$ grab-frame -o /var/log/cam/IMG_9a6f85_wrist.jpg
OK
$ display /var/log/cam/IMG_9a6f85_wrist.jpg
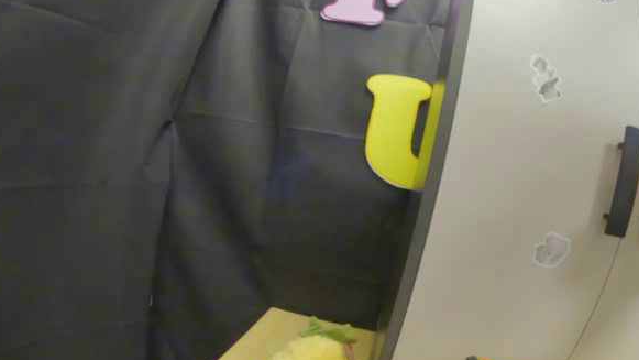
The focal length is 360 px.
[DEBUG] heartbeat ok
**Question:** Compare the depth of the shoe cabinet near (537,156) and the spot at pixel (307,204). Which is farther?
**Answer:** The spot at pixel (307,204)

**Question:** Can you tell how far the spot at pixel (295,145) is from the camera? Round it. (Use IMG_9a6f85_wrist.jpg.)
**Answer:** ~38 inches

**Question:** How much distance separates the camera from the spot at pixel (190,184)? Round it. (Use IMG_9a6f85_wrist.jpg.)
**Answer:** ~38 inches

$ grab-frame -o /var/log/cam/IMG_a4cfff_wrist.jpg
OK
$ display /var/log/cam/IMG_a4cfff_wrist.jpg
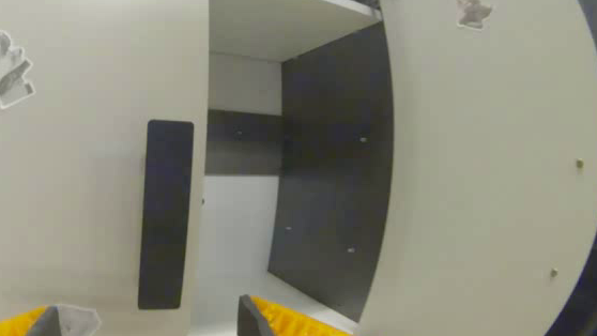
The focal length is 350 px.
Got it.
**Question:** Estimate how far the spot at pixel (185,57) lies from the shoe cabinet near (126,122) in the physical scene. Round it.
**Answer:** ~3 inches

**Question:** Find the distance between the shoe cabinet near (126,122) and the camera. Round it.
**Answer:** ~9 inches

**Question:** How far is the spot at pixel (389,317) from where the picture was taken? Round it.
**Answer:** ~16 inches

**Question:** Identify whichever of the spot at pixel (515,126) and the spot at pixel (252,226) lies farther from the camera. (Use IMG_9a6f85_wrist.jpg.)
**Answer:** The spot at pixel (252,226)

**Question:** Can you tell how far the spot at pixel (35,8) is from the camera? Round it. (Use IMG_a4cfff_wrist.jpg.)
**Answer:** ~7 inches

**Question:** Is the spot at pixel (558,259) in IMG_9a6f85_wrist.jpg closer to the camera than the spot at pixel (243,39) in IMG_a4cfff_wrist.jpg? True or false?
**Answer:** True

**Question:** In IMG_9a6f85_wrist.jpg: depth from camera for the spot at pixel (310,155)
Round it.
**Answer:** ~37 inches

